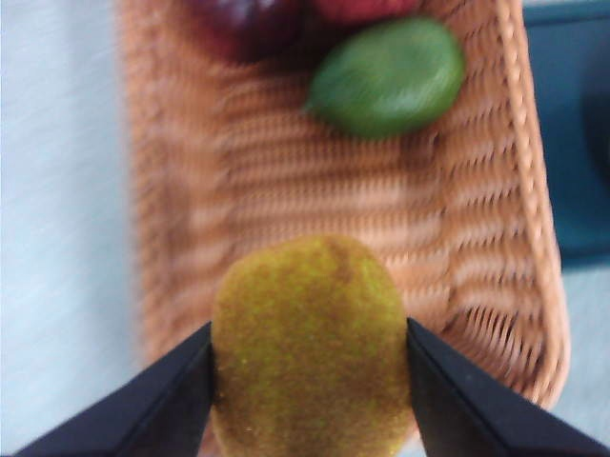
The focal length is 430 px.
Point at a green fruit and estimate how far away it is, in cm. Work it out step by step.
Position in the image: (388, 77)
Endpoints: (316, 117), (459, 45)
Apparent size = √((459 - 316)² + (117 - 45)²) = 160 px
Real size ≈ 8.3 cm
Depth = focal length · real size / apparent size = 430 · 8.3 / 160 = 22.3 cm
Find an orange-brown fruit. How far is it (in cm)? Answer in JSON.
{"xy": [312, 346], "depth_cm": 10.2}
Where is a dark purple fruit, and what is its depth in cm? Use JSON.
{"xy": [246, 21], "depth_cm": 22.5}
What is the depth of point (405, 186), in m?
0.266
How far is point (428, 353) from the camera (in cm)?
10.0
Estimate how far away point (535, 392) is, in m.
0.201
